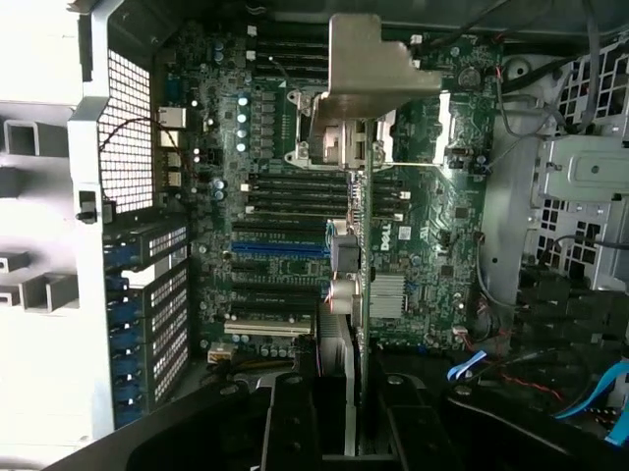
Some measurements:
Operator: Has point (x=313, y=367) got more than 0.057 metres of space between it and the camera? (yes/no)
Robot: yes
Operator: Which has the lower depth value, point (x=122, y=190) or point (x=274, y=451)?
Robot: point (x=274, y=451)
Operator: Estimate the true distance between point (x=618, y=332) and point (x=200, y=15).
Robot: 0.444 metres
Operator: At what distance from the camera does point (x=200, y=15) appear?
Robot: 0.337 metres
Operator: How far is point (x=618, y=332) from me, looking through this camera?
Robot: 0.313 metres
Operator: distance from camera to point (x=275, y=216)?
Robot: 0.375 metres
